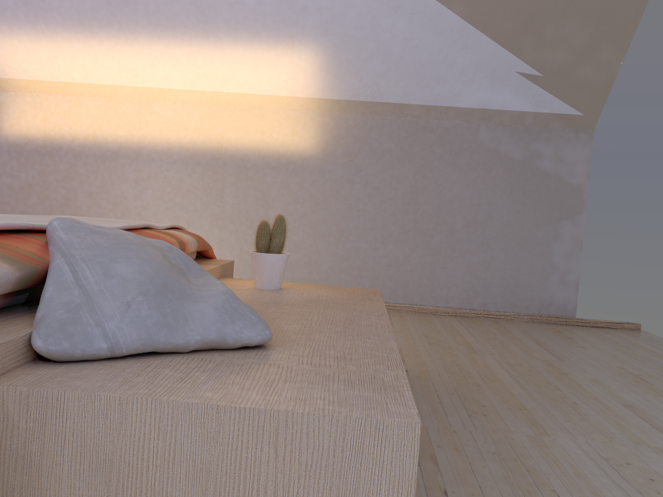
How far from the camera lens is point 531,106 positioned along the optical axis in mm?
3505

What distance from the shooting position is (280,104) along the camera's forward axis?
12.0 feet

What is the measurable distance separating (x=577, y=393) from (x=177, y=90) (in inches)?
113

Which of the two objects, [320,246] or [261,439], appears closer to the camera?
[261,439]

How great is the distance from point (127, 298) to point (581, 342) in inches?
107

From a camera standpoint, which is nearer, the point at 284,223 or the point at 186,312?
the point at 186,312

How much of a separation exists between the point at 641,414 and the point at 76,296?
1.80 metres

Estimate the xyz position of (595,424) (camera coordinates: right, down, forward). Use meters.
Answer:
(0.82, 0.55, 1.79)

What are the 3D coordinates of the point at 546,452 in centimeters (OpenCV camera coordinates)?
(58, 54, 153)

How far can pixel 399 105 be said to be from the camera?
11.7ft

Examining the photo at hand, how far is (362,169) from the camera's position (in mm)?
3665

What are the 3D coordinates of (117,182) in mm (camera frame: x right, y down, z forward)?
(-1396, -429, 3745)

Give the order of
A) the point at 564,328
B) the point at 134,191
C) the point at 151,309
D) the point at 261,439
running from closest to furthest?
the point at 261,439
the point at 151,309
the point at 564,328
the point at 134,191

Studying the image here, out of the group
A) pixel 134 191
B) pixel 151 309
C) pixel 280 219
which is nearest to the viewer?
pixel 151 309

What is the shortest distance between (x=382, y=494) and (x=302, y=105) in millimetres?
3094

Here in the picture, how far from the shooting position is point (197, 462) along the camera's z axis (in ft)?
2.73

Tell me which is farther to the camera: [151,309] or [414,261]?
[414,261]

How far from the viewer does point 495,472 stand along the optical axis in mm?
1381

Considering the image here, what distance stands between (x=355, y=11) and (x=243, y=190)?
4.23ft

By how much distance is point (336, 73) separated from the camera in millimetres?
3452

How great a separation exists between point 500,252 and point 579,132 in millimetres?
890

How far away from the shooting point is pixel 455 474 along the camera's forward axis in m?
1.36

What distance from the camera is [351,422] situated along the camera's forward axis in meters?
0.82
